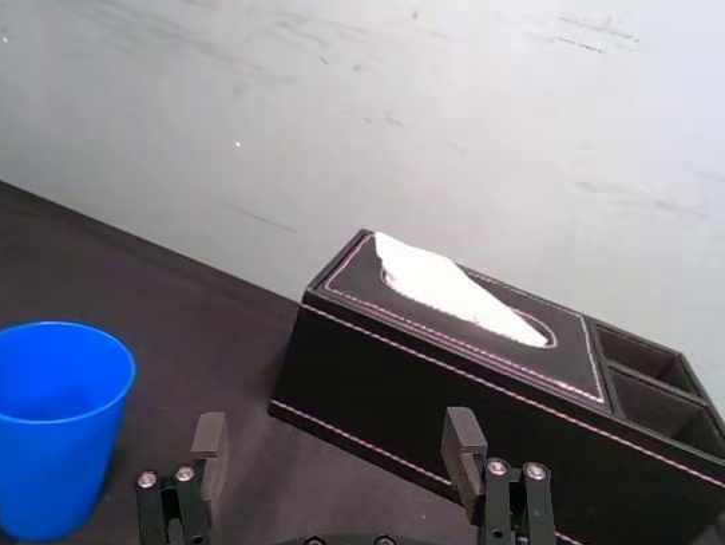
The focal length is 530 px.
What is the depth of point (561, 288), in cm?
63.5
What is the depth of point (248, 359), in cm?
38.3
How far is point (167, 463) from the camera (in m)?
0.285
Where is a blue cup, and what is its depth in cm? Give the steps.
Position in the image: (46, 386)
Opposite edges: (33, 323), (85, 519)
Apparent size = √((85 − 33)² + (519 − 323)²) = 203 px
Actual size ≈ 9.2 cm
Depth = focal length × actual size / apparent size = 530 × 9.2 / 203 = 24.0 cm
